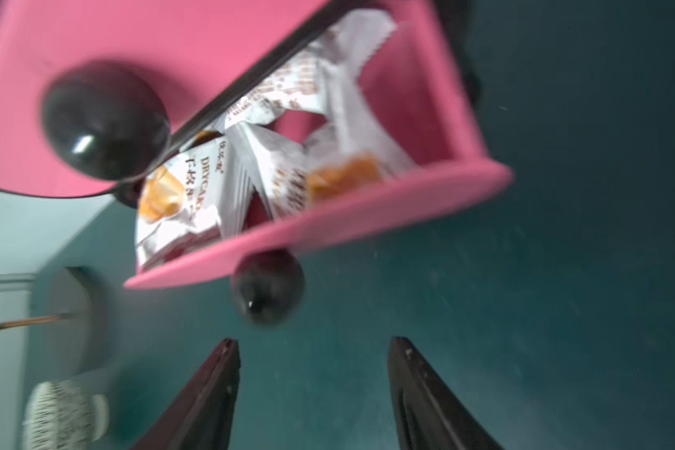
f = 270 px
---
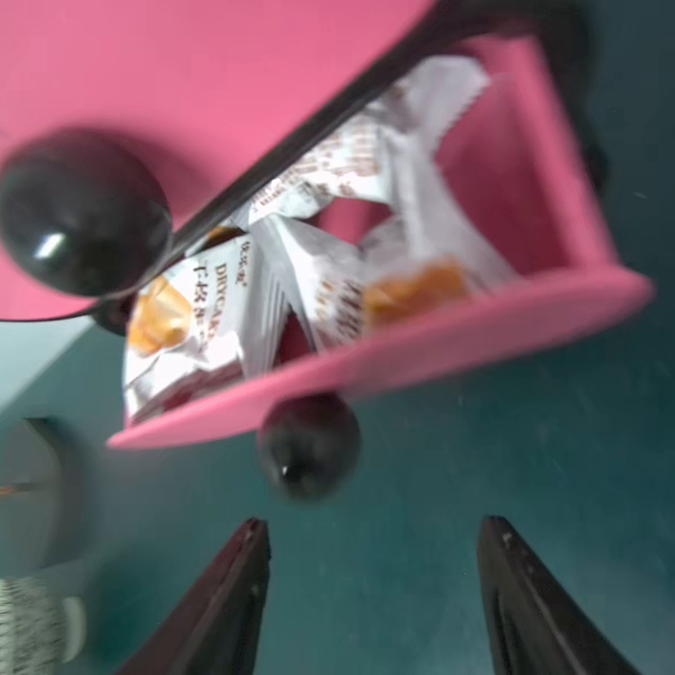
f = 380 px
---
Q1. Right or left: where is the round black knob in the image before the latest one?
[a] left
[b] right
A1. a

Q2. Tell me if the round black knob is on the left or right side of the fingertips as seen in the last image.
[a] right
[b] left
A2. b

